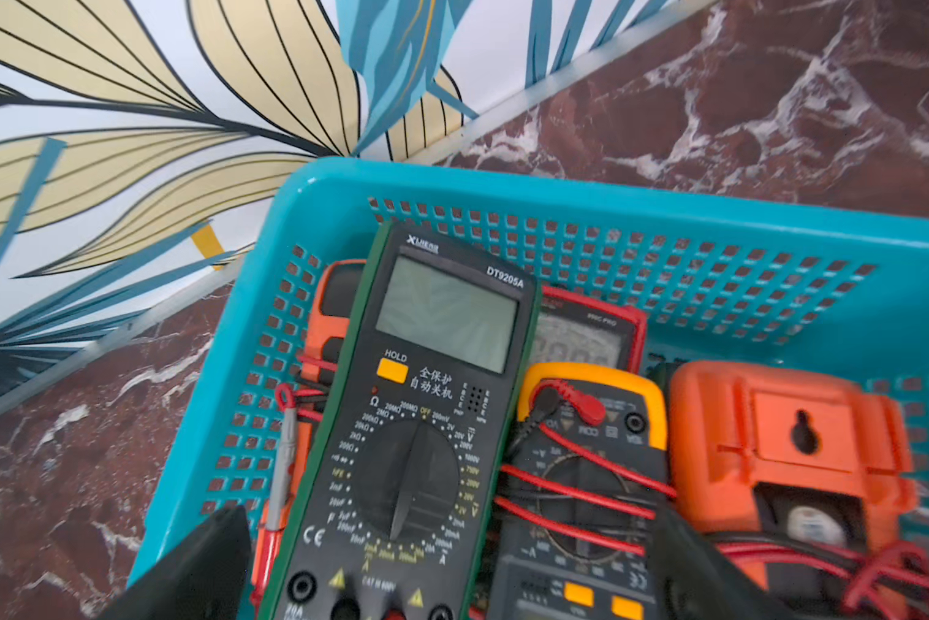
<question>Looking through the camera, how would the multimeter at [570, 599] have to move, left/right, up/down and forward/back, to end up at the longer dark meter at [383, 540]? Answer in centimetres.</question>
<answer>left by 7.2cm, up by 1.7cm, forward by 0.7cm</answer>
<question>Horizontally, relative to the teal basket at [889, 303], is the multimeter left or right in the picture?</question>
<answer>left</answer>
<question>When the teal basket at [889, 303] is moved to the longer dark meter, is the motion up or down in the image?</question>
<answer>down</answer>
